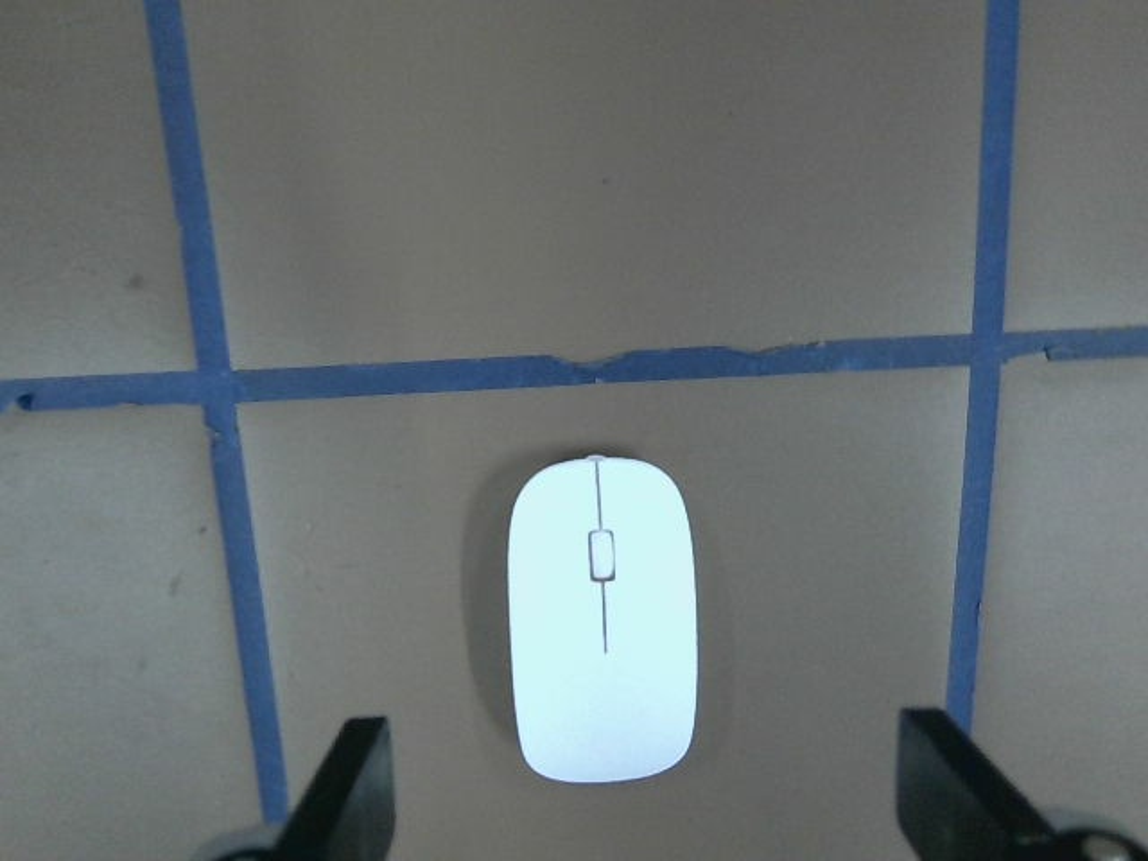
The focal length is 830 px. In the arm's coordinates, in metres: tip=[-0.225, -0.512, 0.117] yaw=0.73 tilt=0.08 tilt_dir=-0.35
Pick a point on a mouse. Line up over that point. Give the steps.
Mouse: at (600, 547)
Going straight down, the gripper lands at: (606, 570)
Offset right in the picture ≈ -0.002 m
Offset up in the picture ≈ 0.007 m
Picture right, in the arm's axes = (cos(yaw), sin(yaw)) = (cos(0.73), sin(0.73)) = (0.745, 0.667)
Picture up, in the arm's axes = (-sin(yaw), cos(yaw)) = (-0.667, 0.745)
Move = offset right · picture right + offset up · picture up = -0.002 · (0.745, 0.667) + 0.007 · (-0.667, 0.745) = (-0.006, 0.004) m
New position = tip + move = (-0.225, -0.512) + (-0.006, 0.004) = (-0.231, -0.508) m
Distance to move = √((-0.006)² + 0.004²) = 0.007 m
Lined up before the move (within 0.02 m)? 0.007 < 0.02, so yes
